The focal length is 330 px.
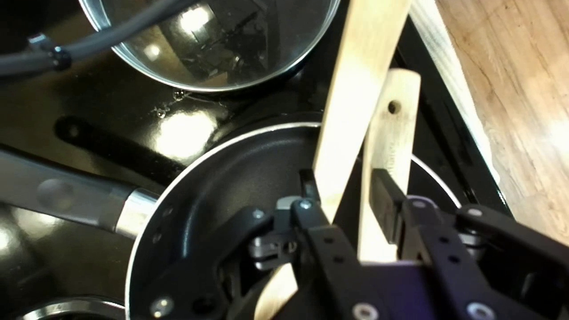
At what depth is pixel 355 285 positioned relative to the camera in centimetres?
7.8

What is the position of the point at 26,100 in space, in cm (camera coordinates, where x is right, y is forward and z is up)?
(-22.0, 27.6, 5.1)

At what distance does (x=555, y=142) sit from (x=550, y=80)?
0.228m

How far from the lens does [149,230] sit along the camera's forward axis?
0.577 ft

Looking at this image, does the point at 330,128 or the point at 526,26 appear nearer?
the point at 330,128

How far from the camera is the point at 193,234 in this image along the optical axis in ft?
0.840

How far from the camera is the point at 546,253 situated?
0.099 m

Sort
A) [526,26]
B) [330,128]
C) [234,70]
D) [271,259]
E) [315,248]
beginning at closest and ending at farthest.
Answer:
[315,248] → [271,259] → [330,128] → [234,70] → [526,26]

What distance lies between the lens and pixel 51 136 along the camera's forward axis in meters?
0.278

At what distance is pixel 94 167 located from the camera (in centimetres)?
28.1

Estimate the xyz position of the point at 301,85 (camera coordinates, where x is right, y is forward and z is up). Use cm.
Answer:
(1.4, 28.5, 6.6)

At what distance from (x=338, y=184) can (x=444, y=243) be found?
0.255 ft

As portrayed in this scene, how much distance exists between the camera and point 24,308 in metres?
0.280

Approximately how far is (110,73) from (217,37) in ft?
0.318

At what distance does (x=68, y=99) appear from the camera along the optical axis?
0.278 m

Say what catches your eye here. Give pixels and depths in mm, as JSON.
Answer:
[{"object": "shorter wooden spoon", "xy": [393, 133], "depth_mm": 169}, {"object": "longer wooden spoon", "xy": [351, 111], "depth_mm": 153}, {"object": "open black pot", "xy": [214, 186], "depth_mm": 260}]

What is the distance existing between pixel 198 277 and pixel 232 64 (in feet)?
0.703

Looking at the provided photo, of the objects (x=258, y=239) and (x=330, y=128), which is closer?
(x=258, y=239)
